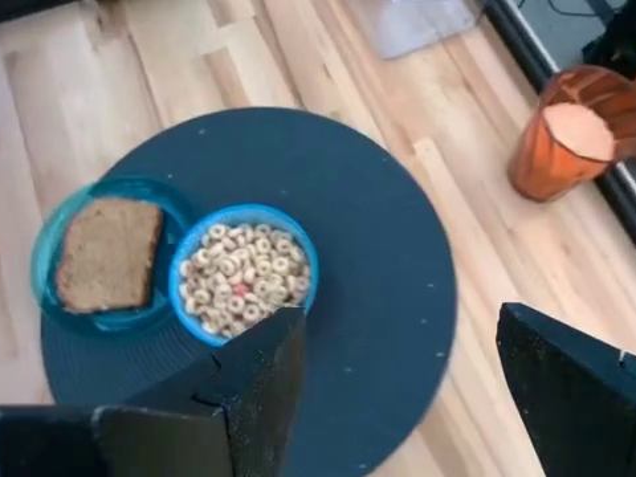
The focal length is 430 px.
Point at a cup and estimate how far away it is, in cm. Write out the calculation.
Position in the image: (562, 154)
Edge pixels: (553, 199), (612, 72)
Apparent size = sqrt((612 - 553)^2 + (199 - 72)^2) = 140 px
Physical size ≈ 11.7 cm
Distance = focal length * physical size / apparent size = 430 * 11.7 / 140 = 35.9 cm
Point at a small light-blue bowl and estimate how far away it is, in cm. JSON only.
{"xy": [253, 213], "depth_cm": 37.0}
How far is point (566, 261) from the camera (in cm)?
42.3
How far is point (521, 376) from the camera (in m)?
0.094
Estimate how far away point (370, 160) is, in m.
0.445
